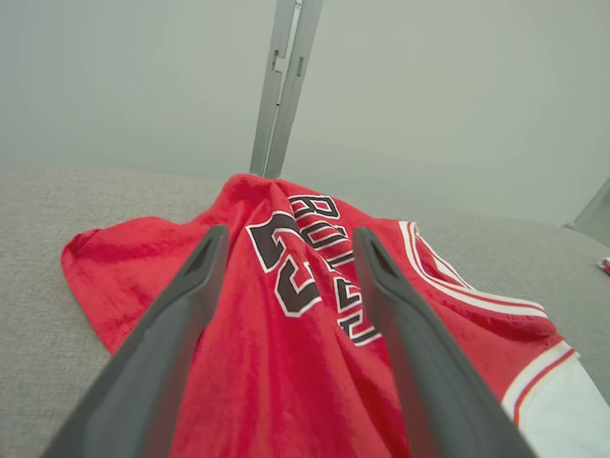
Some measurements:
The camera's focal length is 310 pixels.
Compared with pixel 327,29, is the jersey @ 288,318 farther from the camera? Return JSON. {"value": false}
Which object has the greater depth, pixel 213,210 or pixel 484,135? Return JSON. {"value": "pixel 484,135"}
Along the optical axis, what's the offset from pixel 46,212 to pixel 565,247, in meters? Round it. Return JSON. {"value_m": 0.22}
How far from the camera would you say pixel 330,320 is, in meters? Round it. Return JSON. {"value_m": 0.20}
how about pixel 201,388, is it farther than 0.1 metres from the camera
Return JSON. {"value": true}
